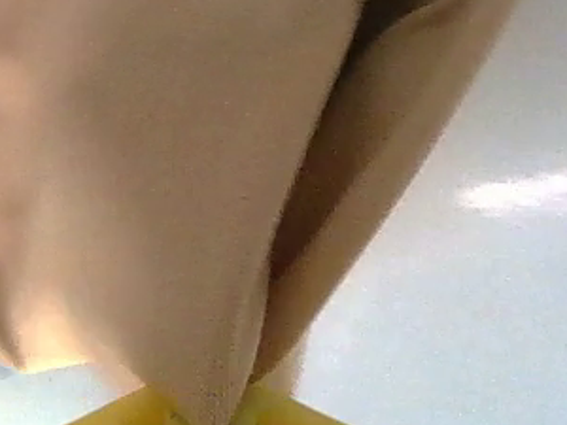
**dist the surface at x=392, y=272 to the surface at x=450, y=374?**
They're about 3.4 centimeters apart.

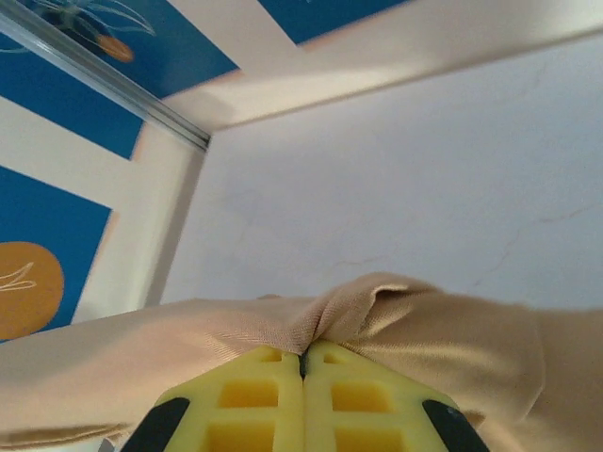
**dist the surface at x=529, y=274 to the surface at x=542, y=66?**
They're about 26.3 centimeters apart.

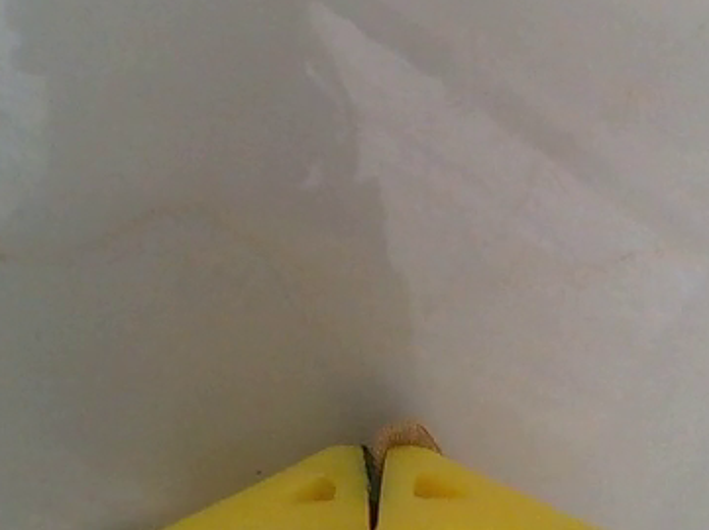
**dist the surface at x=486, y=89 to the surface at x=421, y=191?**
They're about 1.4 centimeters apart.

